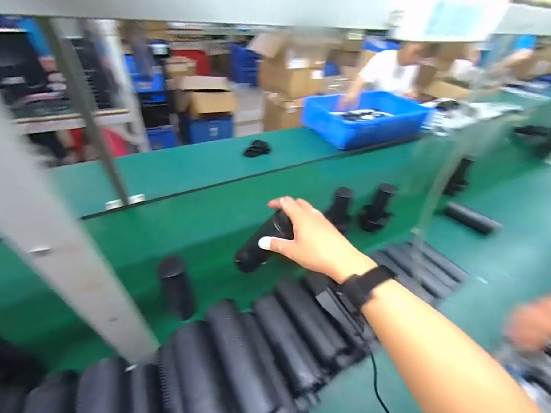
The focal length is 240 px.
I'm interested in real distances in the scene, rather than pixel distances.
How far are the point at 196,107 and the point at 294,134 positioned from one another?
1.451m

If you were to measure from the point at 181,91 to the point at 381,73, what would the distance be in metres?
1.610

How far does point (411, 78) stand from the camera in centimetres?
175.6

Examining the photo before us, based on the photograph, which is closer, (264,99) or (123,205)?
(123,205)

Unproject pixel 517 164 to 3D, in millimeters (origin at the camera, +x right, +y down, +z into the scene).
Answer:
(1442, -251, 1452)

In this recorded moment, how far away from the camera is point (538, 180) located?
136.5 cm

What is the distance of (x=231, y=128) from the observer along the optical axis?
2664mm

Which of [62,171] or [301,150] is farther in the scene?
[301,150]

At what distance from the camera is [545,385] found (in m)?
0.427

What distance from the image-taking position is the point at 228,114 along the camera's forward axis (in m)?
2.557

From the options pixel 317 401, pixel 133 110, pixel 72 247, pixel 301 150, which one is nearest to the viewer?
pixel 72 247

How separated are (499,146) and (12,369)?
2.306 m

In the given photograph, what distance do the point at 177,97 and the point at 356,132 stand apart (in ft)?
5.485

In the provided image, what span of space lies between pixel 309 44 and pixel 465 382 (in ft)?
8.771

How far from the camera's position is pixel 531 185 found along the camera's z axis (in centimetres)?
138.7

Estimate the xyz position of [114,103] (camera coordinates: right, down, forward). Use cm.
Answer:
(-85.4, -54.6, 129.3)

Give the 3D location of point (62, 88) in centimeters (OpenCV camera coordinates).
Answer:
(-117.7, -65.2, 134.7)

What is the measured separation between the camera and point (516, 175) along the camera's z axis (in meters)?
1.460

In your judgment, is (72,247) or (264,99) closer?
(72,247)

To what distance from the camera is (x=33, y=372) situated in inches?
17.84

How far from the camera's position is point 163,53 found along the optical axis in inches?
64.52

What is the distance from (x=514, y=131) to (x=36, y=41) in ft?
8.529

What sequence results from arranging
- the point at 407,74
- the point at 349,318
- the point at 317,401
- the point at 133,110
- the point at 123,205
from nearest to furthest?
the point at 349,318, the point at 317,401, the point at 123,205, the point at 133,110, the point at 407,74
